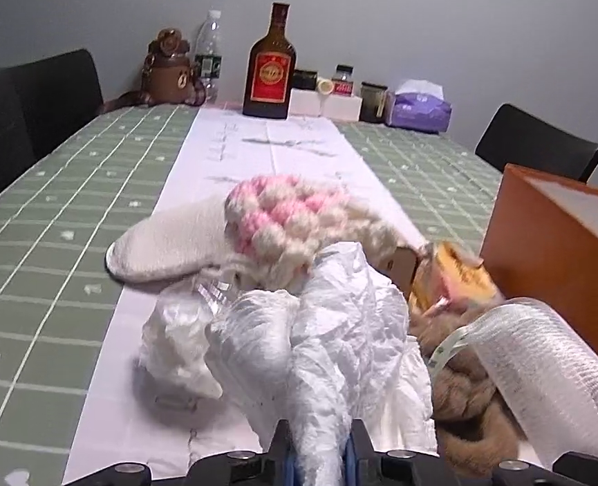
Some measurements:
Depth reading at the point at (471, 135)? 1332 millimetres.
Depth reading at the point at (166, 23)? 1130 millimetres.
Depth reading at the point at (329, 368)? 138 millimetres.
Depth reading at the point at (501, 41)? 1230 millimetres.
